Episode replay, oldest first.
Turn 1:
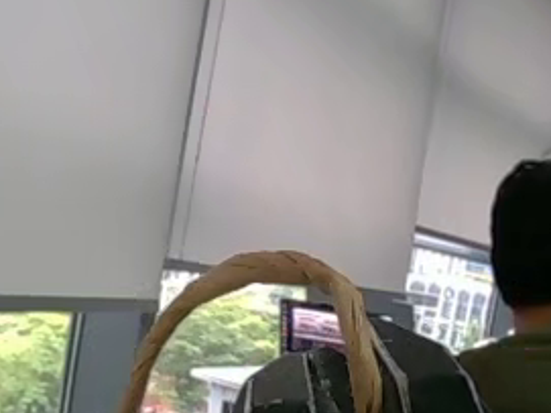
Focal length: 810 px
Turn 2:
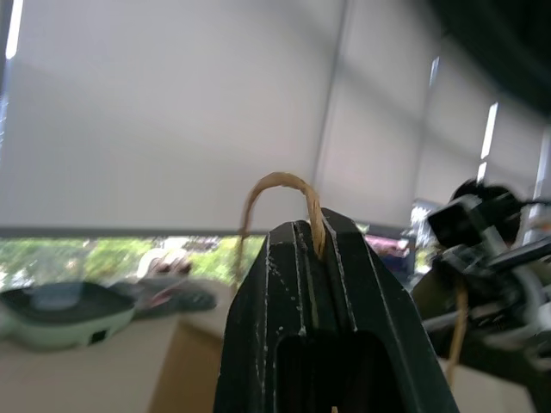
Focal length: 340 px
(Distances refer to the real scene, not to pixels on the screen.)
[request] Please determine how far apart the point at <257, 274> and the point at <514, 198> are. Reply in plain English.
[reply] In the real scene, the point at <257, 274> and the point at <514, 198> are separated by 29.9 centimeters, point to point.
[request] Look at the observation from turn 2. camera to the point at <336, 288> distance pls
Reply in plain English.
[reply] From where the picture was taken, the point at <336, 288> is about 6.2 centimeters away.
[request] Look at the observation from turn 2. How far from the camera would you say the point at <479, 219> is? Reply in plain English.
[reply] The range from the camera to the point at <479, 219> is 26.9 centimeters.
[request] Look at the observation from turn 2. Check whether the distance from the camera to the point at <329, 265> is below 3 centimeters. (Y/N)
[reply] N
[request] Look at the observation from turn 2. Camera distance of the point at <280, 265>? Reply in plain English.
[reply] The z-distance from the camera to the point at <280, 265> is 6.8 centimeters.
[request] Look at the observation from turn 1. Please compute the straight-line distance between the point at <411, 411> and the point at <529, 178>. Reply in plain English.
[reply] The distance separating the point at <411, 411> and the point at <529, 178> is roughly 96.4 centimeters.
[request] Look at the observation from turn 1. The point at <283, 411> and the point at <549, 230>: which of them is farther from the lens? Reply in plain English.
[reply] Of the point at <283, 411> and the point at <549, 230>, the one with the larger depth is the point at <549, 230>.
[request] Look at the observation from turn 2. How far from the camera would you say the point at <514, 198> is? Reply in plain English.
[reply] From where the picture was taken, the point at <514, 198> is about 28.4 centimeters away.
